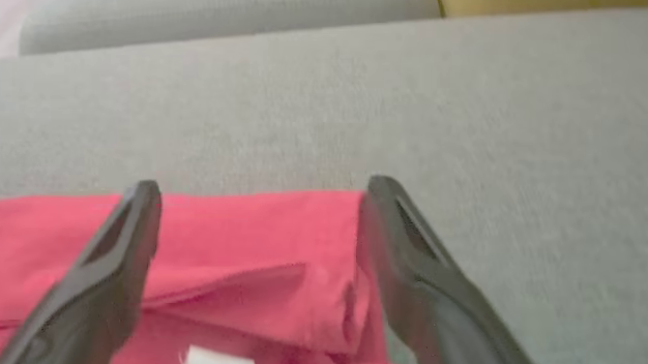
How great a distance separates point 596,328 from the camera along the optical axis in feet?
0.733

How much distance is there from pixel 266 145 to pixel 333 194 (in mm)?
89

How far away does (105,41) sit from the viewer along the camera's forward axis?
0.610 metres

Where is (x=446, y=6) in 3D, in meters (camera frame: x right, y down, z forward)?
(0.152, -0.221, 0.650)

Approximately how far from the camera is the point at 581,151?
0.988 ft

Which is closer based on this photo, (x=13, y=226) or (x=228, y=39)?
(x=13, y=226)

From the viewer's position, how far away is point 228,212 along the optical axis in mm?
234

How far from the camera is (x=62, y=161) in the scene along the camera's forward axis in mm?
310

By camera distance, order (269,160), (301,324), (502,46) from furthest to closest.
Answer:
(502,46)
(269,160)
(301,324)

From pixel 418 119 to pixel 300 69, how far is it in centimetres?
10.7

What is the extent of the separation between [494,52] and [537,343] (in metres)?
0.240

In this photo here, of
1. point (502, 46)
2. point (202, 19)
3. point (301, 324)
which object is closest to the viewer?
point (301, 324)

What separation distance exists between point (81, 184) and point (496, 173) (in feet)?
0.780

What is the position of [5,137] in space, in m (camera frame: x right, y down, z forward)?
(-0.229, -0.032, 0.338)

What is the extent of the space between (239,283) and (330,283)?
34 mm

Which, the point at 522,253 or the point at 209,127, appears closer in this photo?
the point at 522,253

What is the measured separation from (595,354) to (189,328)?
160mm

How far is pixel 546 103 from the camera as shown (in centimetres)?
33.5

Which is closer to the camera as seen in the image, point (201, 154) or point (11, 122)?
point (201, 154)

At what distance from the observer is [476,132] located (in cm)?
31.2

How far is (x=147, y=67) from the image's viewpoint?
408 millimetres

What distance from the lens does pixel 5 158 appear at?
31.6 cm

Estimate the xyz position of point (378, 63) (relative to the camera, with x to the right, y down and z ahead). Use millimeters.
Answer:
(40, -89, 383)
